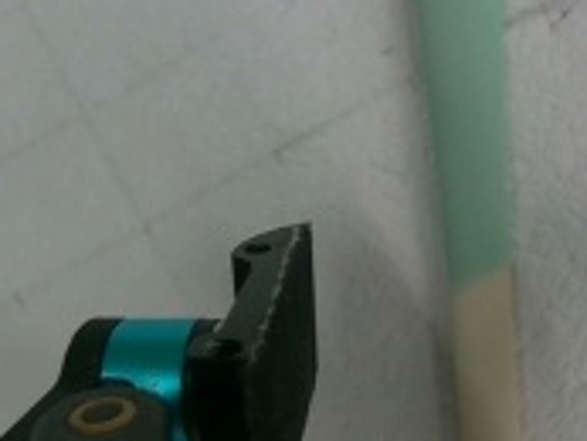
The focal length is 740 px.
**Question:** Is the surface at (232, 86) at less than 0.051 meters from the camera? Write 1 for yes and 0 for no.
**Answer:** 0

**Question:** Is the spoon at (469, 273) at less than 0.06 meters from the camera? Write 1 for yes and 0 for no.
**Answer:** 0

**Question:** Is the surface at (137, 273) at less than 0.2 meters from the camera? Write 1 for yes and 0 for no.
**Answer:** 1

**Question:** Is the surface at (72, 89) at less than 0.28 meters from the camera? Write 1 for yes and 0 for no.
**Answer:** 1

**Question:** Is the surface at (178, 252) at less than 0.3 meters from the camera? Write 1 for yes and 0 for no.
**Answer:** 1

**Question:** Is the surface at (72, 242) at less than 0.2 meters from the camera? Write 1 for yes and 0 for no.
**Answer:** 1

